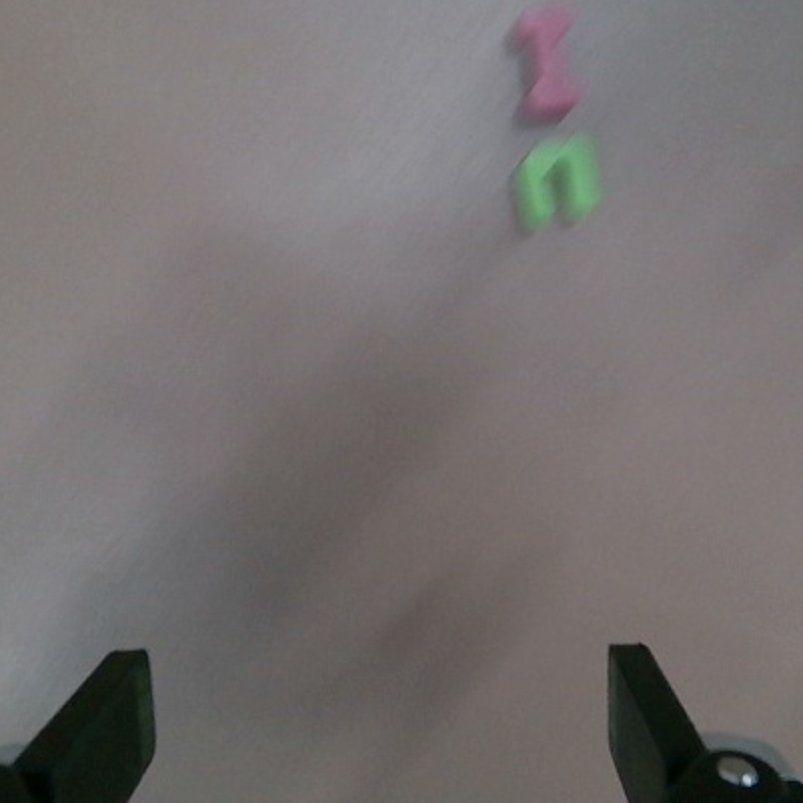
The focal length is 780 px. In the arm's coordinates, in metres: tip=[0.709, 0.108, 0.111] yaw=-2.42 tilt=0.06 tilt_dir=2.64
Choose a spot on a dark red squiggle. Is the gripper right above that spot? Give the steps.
Dark red squiggle: pixel (545, 63)
Going straight down, the gripper lands at: (395, 488)
Offset right in the picture ≈ 0.052 m
Offset up in the picture ≈ 0.142 m
Picture right, in the arm's axes = (cos(yaw), sin(yaw)) = (cos(-2.42), sin(-2.42)) = (-0.751, -0.661)
Picture up, in the arm's axes = (-sin(yaw), cos(yaw)) = (0.661, -0.751)
Move = offset right × picture right + offset up × picture up = 0.052 × (-0.751, -0.661) + 0.142 × (0.661, -0.751) = (0.055, -0.141) m
Target = tip + move = (0.709, 0.108) + (0.055, -0.141) = (0.764, -0.033) m
Distance to move = √(0.055² + (-0.141)²) = 0.151 m
Lined up (within 0.02 m)? 0.151 ≥ 0.02, so no
